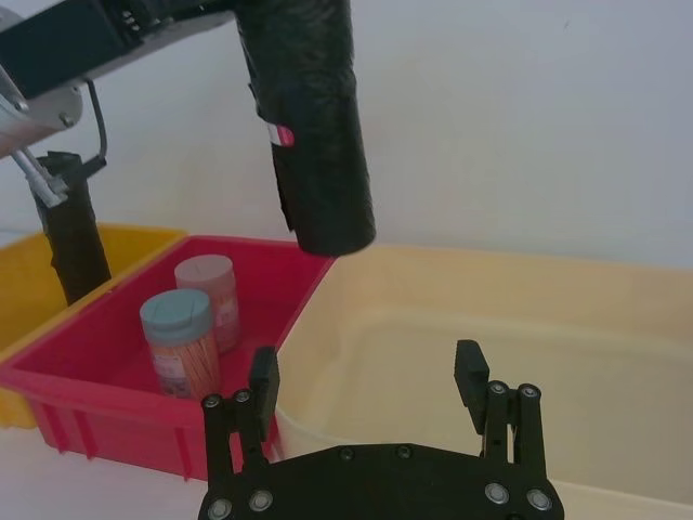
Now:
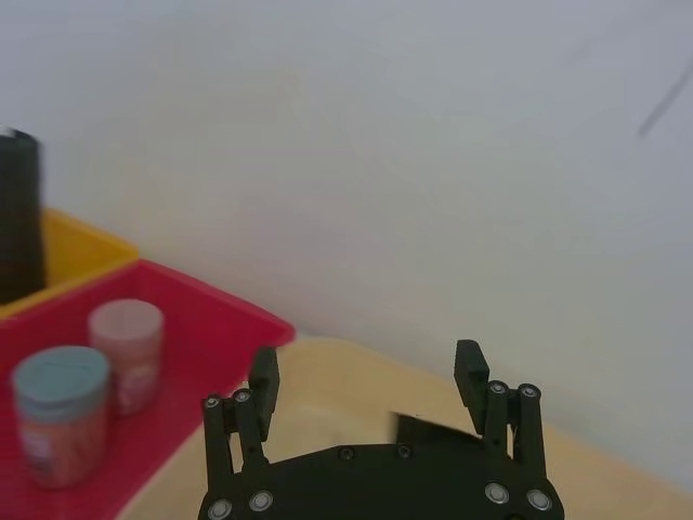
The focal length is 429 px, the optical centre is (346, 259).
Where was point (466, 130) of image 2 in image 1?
[433, 38]
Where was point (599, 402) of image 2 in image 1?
[611, 240]
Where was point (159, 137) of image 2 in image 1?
[167, 132]
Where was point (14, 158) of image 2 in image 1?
[64, 168]
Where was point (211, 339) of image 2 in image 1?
[269, 283]
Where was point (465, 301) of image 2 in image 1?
[474, 189]
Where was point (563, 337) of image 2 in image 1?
[565, 192]
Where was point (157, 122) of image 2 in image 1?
[162, 120]
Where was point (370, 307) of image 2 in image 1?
[394, 223]
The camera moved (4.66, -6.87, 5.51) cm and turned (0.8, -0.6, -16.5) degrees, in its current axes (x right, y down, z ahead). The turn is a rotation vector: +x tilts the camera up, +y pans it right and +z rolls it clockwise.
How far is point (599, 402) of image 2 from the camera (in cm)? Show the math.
In image 1: (611, 240)
Lens distortion: small
Without the rotation = (611, 240) rotated by (-0.8, 0.6, 16.5) degrees = (611, 323)
Shift in y = 323 - 402 = -79 px
Pixels from centre = 323 - 259 = 64 px
Depth = (focal length · move down - pixels from centre · move ahead) / shift = (429 · (-6.87) - 64 · 5.51) / (-79) = (-2947.23 - 352.64) / (-79) = -3299.87 / (-79) = 41.8 cm
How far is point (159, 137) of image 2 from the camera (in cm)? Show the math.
In image 1: (167, 132)
Lens distortion: small
Without the rotation = (167, 132) rotated by (-0.8, 0.6, 16.5) degrees = (215, 94)
Shift in x = 215 - 159 = 56 px
Pixels from centre = 215 - 346 = -131 px
Depth = (focal length · move right - pixels from centre · move ahead) / shift = (429 · 4.66 - (-131) · 5.51) / 56 = (1999.14 - (-721.81)) / 56 = 2720.95 / 56 = 48.6 cm
